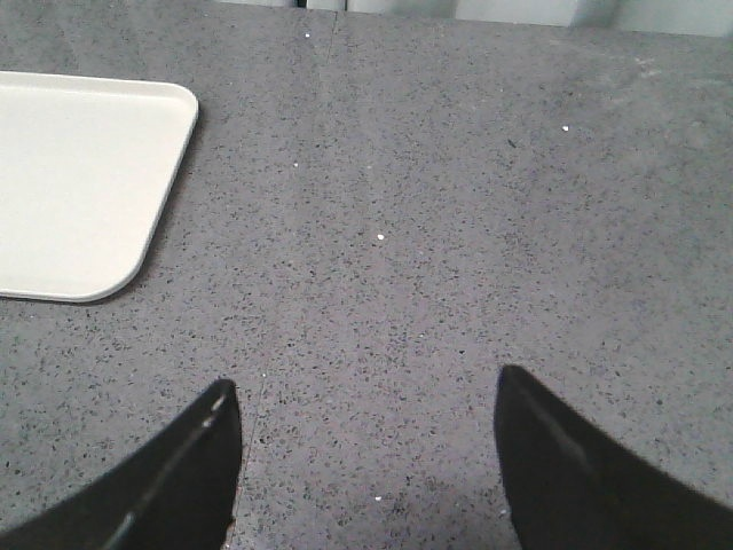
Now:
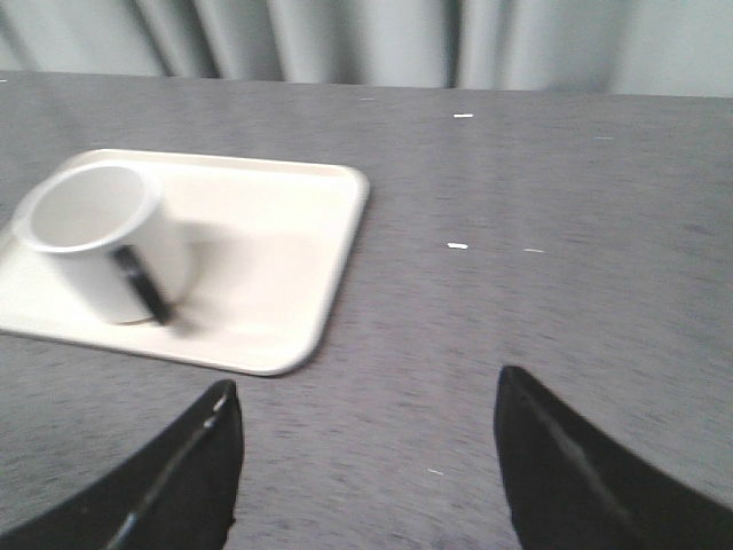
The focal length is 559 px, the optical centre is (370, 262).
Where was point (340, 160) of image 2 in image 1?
[173, 79]
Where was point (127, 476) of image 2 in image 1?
on the gripper
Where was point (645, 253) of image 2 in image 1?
[468, 168]
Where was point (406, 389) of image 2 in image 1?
[236, 303]
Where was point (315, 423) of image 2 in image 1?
[140, 343]
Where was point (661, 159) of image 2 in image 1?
[488, 81]
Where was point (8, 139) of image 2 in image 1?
out of view
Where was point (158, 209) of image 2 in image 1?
out of view
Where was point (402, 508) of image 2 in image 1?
hidden
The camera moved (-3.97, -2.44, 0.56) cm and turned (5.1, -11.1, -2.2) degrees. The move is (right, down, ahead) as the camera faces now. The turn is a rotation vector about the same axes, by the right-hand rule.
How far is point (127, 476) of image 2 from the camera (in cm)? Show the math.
In image 1: it moves with the camera, so can't triangulate
Depth by eye ≈ 7.8 cm
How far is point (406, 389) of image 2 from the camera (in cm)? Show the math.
In image 1: (236, 303)
Lens distortion: small
Without the rotation = (236, 303) rotated by (-5.1, 11.1, 2.2) degrees = (344, 349)
Disparity in x = 344 - 406 = -62 px
Pixels from centre = 344 - 370 = -26 px
Depth = (focal length × move right - pixels from centre × move ahead) / disparity = (559 × (-3.97) - (-26) × 0.56) / (-62) = (-2219.23 - (-14.56)) / (-62) = -2204.67 / (-62) = 35.6 cm
